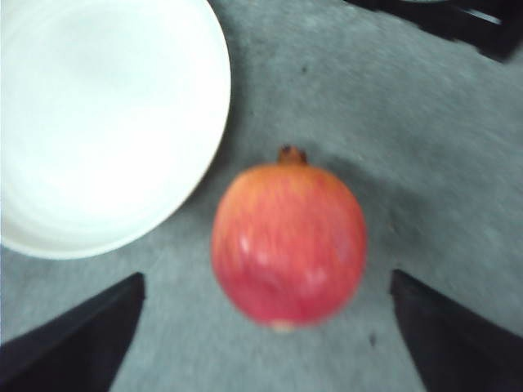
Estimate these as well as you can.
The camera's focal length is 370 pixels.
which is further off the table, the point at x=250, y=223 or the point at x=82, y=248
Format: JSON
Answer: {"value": "point at x=250, y=223"}
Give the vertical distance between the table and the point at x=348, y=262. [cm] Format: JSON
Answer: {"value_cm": 6.0}
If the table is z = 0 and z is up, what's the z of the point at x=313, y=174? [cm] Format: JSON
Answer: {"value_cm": 5.8}
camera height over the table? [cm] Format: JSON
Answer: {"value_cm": 22.3}
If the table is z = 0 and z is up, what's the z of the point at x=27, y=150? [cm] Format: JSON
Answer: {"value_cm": 0.0}
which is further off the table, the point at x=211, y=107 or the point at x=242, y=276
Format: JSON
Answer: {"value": "point at x=242, y=276"}
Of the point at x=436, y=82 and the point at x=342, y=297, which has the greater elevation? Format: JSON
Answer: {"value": "point at x=342, y=297"}
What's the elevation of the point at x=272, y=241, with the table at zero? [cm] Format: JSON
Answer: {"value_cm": 7.2}
